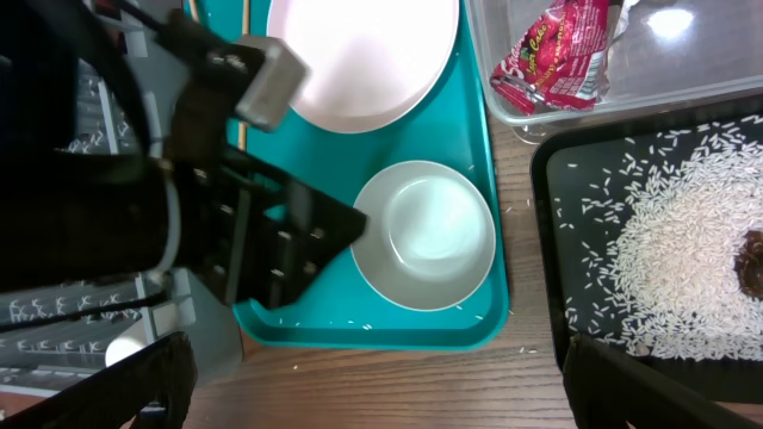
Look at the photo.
Distance from the jaw tips to the teal tray at pixel (x=438, y=135) along the approach axis?
[a] 21.2 inches
[b] 43.7 inches
[c] 5.0 inches
[d] 10.3 inches
d
Horizontally speaking, is the teal tray at pixel (x=438, y=135) right of the tool tip?
[a] No
[b] Yes
b
